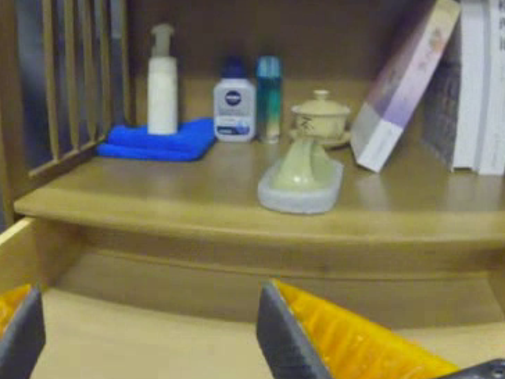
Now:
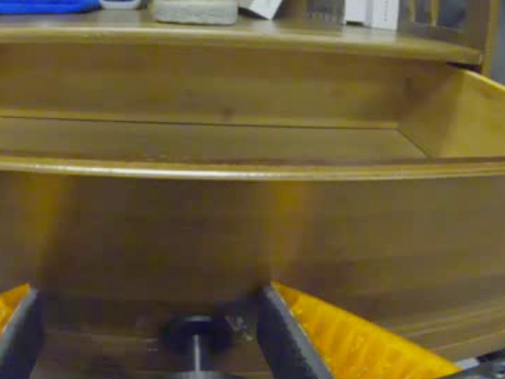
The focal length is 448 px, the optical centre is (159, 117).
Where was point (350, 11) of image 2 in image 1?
[459, 157]
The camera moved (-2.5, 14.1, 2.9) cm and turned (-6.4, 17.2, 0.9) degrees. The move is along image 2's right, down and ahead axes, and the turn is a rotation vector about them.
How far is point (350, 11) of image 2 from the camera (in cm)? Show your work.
Same point in image 1: (459, 157)
Lens distortion: too large to triangulate
Depth by eye ≈ 49.5 cm
